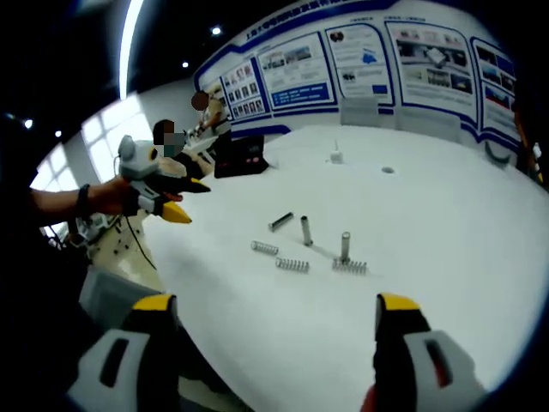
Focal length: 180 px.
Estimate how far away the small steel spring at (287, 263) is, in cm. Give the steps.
Physical size: about 5.5 cm
Endpoints: (275, 262), (308, 267)
Apparent size = sqrt((308 - 275)^2 + (267 - 262)^2) = 33 px
Distance from the camera = focal length * physical size / apparent size = 180 * 5.5 / 33 = 30.0 cm
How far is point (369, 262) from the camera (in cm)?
24.5
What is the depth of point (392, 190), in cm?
36.8
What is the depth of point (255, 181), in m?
0.582
